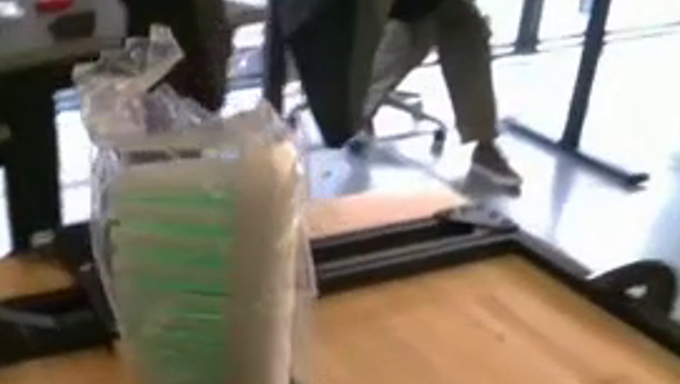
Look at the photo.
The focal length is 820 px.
Q: Now find how far the surface at x=646, y=186 is from the surface at x=676, y=16. Reply in plain English.
A: Straight line: 247 cm.
Q: Check: the surface at x=676, y=16 nearer than 1000 cm to camera? (Y/N)
A: Y
Q: In this picture, how far from the camera is the surface at x=658, y=61? Reply in plain English.
A: The depth is 493 cm.
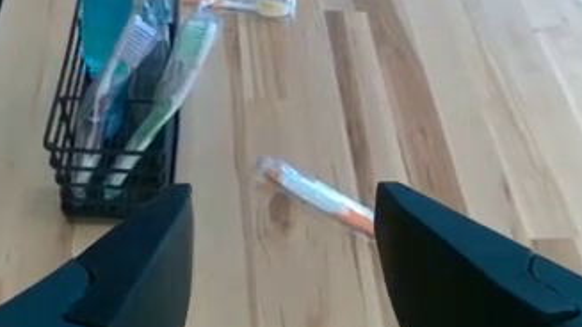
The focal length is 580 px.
Q: Now find how far the surface at x=547, y=82 is from the rack at pixel x=113, y=167. Reply in plain English.
A: Straight line: 42 cm.
Q: Check: the rack at pixel x=113, y=167 nearer than 70 cm to camera? (Y/N)
A: Y
Q: In this picture, how far from the camera is the surface at x=118, y=95? Reply in plain English.
A: The depth is 38 cm.
